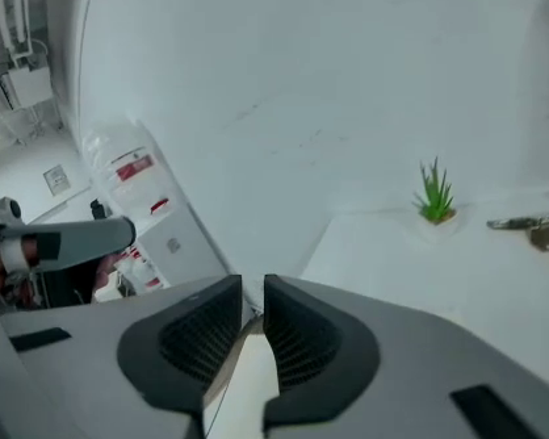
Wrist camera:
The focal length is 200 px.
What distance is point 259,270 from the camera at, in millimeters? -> 880 millimeters.
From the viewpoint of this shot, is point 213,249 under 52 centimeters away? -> No.
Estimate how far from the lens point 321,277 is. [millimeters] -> 354 millimeters.
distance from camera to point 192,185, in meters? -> 0.786 meters.
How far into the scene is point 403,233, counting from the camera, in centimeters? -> 33.8 centimeters.
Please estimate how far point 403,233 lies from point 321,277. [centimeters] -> 17.0 centimeters.
